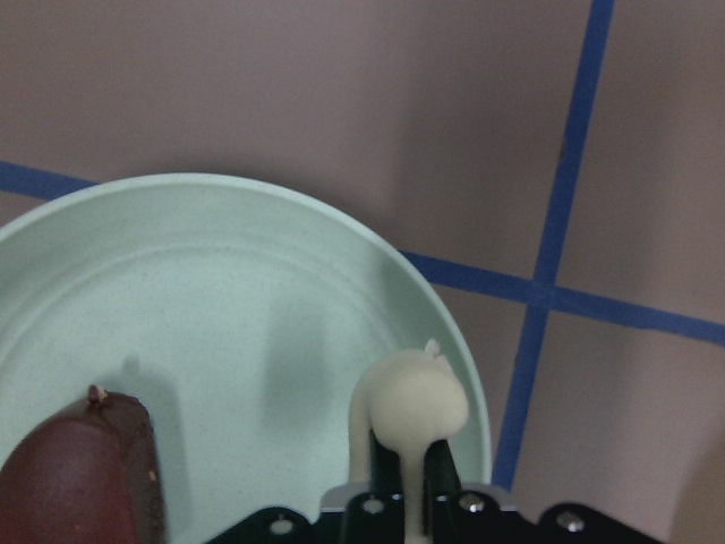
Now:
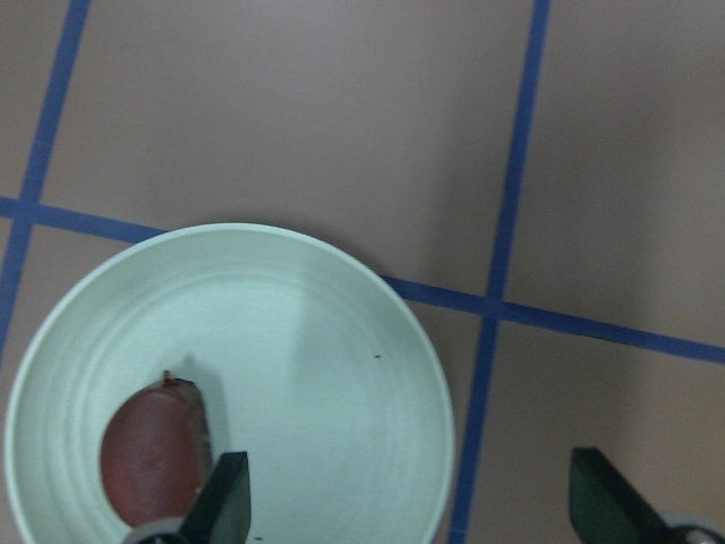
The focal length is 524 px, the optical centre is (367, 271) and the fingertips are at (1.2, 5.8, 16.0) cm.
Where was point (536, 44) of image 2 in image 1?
out of view
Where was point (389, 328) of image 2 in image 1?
[409, 322]
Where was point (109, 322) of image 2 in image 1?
[14, 313]
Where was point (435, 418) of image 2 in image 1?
[470, 447]
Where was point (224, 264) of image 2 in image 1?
[182, 232]
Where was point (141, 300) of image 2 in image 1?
[60, 283]
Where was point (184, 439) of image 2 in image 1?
[115, 488]
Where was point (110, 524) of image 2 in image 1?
out of view
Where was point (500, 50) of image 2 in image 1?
out of view
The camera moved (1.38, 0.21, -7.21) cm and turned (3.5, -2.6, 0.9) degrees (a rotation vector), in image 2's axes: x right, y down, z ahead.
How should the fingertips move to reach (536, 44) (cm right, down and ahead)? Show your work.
In image 1: out of view, so can't triangulate
Depth by eye ≈ 29.3 cm
Right of the camera = (x - centre x) * depth / focal length = (536 - 367) * 29.3 / 524 = 9.4 cm
Down from the camera = (y - centre y) * depth / focal length = (44 - 271) * 29.3 / 524 = -12.7 cm
Offset = (right, down, depth) - fingertips = (9.4, -12.7, 29.3) - (1.2, 5.8, 16.0) = (8.2, -18.5, 13.3) cm
Is that point where the fingertips would close? no
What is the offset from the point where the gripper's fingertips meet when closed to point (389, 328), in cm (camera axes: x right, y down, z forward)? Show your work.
In image 1: (409, 322)
Lens distortion: small
Corrected for the turn = (409, 322) rotated by (-3.5, 2.6, -0.9) degrees = (435, 354)
Shift in x = 435 - 389 = 46 px
Pixels from centre = 435 - 367 = 68 px
Depth = (focal length * move right - pixels from centre * move ahead) / shift = (524 * 1.38 - 68 * (-7.21)) / 46 = (723.12 - (-490.28)) / 46 = 1213.4 / 46 = 26.4 cm
Right of the camera = (x - centre x) * depth / focal length = (389 - 367) * 26.4 / 524 = 1.1 cm
Down from the camera = (y - centre y) * depth / focal length = (328 - 271) * 26.4 / 524 = 2.9 cm
Offset = (right, down, depth) - fingertips = (1.1, 2.9, 26.4) - (1.2, 5.8, 16.0) = (-0.1, -2.9, 10.4) cm
Is that point where the fingertips would close? no
